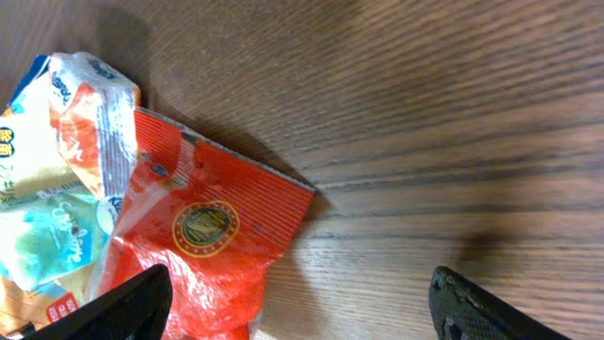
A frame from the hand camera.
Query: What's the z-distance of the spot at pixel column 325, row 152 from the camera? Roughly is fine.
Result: 115 millimeters
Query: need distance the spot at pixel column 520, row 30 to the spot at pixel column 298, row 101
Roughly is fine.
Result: 69 millimeters
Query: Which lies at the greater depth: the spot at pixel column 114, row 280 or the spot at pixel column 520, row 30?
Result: the spot at pixel column 114, row 280
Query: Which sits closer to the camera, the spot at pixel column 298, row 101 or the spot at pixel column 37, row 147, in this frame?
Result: the spot at pixel column 298, row 101
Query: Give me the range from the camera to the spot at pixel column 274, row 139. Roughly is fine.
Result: 128 millimeters
